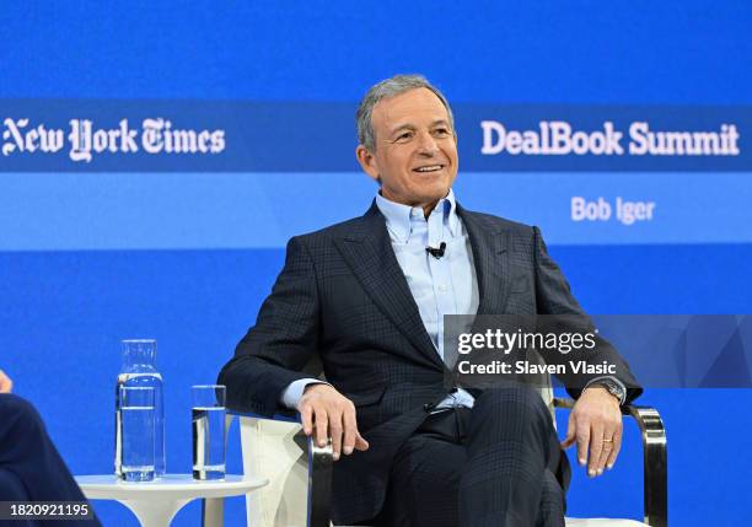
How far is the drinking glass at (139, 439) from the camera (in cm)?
577.7
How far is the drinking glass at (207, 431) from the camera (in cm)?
578.1
